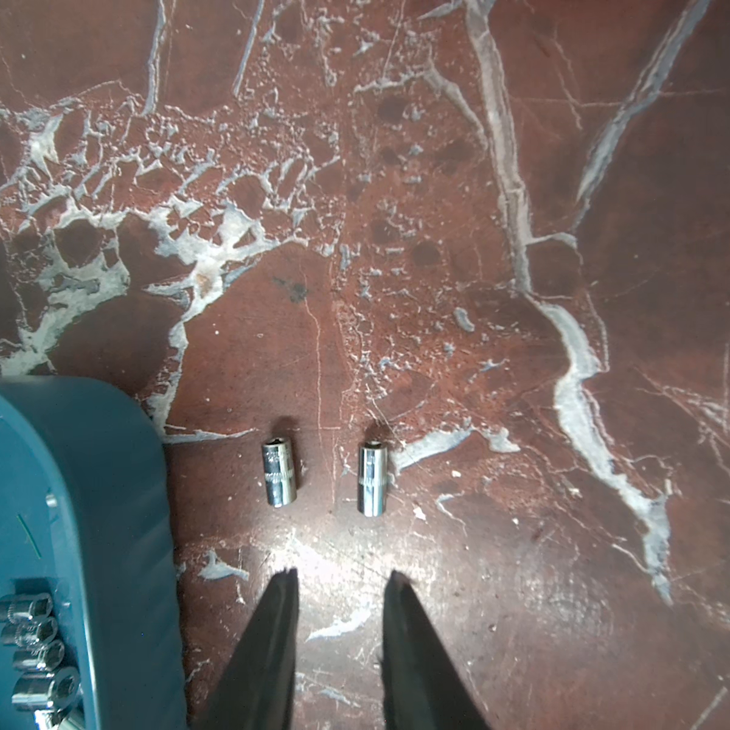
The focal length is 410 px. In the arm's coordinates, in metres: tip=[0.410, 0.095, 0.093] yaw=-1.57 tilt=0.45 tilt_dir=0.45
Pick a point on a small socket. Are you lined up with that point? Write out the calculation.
Small socket: pixel (278, 449)
Where the gripper would land: (375, 485)
Gap right in the image: about -0.041 m
Gap up in the image: about 0.011 m
Image right, in the arm's axes = (cos(yaw), sin(yaw)) = (cos(-1.57), sin(-1.57)) = (0.001, -1.000)
Image up, in the arm's axes = (-sin(yaw), cos(yaw)) = (1.000, 0.001)
Move = gap right * image right + gap up * image up = -0.041 * (0.001, -1.000) + 0.011 * (1.000, 0.001) = (0.011, 0.041) m
Target = tip + move = (0.410, 0.095) + (0.011, 0.041) = (0.421, 0.136) m
Length of the move = sqrt(0.011^2 + 0.041^2) = 0.042 m
Lined up (within 0.02 m)? 0.042 >= 0.02, so no
